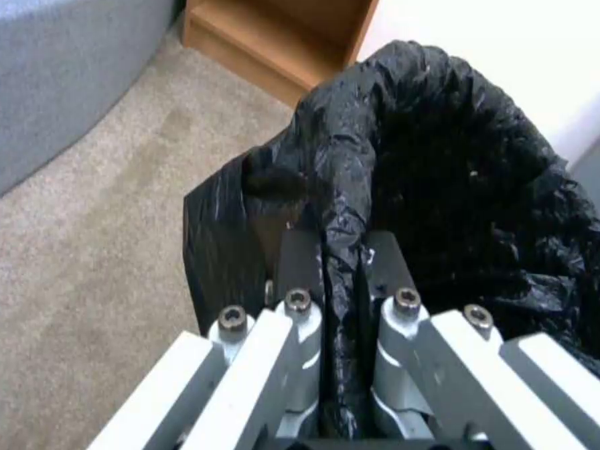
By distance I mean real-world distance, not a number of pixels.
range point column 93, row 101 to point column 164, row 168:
13 cm.
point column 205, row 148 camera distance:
62 cm.
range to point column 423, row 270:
24 cm.
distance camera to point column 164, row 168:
56 cm.
